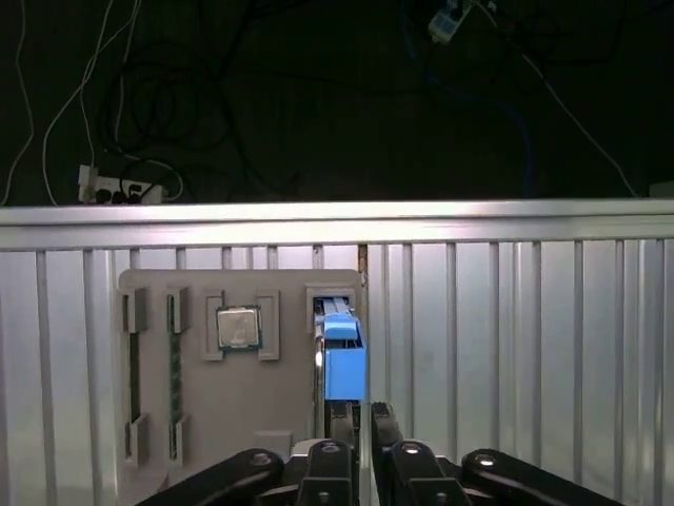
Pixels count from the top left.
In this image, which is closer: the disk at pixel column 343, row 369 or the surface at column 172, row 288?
It looks like the disk at pixel column 343, row 369 is nearer.
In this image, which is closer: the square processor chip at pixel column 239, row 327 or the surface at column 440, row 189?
It looks like the square processor chip at pixel column 239, row 327 is nearer.
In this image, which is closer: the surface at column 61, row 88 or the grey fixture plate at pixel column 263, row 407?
It looks like the grey fixture plate at pixel column 263, row 407 is nearer.
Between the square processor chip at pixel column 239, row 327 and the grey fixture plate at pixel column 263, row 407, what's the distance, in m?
Just about 0.076 m.
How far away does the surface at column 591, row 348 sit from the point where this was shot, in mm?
Estimated at 383 mm.
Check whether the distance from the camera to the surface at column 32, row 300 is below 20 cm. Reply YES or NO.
NO
